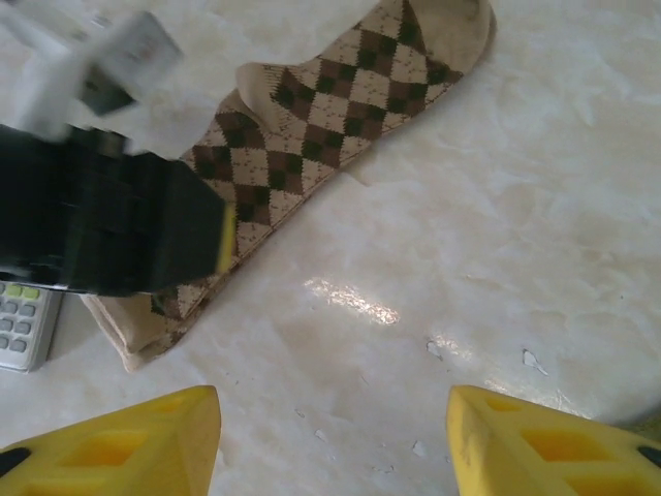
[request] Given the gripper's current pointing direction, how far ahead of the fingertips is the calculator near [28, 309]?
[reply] 152 millimeters.
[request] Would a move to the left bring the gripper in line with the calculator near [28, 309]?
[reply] Yes.
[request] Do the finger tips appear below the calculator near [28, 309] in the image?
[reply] Yes.
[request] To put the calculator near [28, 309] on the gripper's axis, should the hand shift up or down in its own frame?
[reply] Down.
